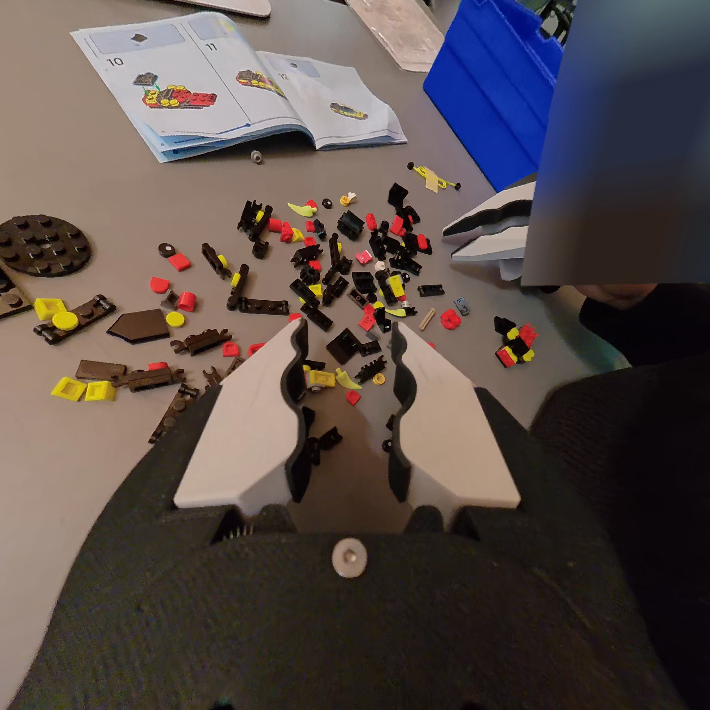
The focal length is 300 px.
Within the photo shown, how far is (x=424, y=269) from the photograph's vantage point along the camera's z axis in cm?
26.6

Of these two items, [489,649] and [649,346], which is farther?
[649,346]

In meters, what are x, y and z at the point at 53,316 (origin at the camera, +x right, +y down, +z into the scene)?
(-0.132, -0.017, 0.130)

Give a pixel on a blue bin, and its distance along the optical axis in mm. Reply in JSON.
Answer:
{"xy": [492, 84], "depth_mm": 345}

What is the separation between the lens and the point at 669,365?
0.234 meters

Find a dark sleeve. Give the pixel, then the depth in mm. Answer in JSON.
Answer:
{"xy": [614, 422], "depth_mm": 221}

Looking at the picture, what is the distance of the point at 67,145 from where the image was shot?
0.162 metres

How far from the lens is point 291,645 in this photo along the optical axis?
4.1 cm

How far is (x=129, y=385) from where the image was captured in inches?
5.09

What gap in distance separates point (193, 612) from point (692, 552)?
0.732 ft

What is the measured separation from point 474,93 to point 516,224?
0.691 ft

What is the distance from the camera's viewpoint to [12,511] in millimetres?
106

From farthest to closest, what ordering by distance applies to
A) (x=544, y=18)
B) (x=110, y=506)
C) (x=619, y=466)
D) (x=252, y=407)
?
(x=544, y=18), (x=619, y=466), (x=252, y=407), (x=110, y=506)

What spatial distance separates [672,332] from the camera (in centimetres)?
28.7

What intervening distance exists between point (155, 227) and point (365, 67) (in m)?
0.349

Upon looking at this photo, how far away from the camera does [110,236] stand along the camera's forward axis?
155 millimetres

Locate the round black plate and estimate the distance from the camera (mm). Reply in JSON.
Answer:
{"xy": [42, 246], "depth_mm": 139}

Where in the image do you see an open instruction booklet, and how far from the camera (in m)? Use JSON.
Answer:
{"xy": [230, 88], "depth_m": 0.207}

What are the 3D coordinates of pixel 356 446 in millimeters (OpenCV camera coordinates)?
(1, 54, 176)

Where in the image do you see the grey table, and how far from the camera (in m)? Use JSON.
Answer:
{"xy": [77, 461], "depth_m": 0.119}

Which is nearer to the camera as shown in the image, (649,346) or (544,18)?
(649,346)

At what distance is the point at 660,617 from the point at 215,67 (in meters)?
0.414
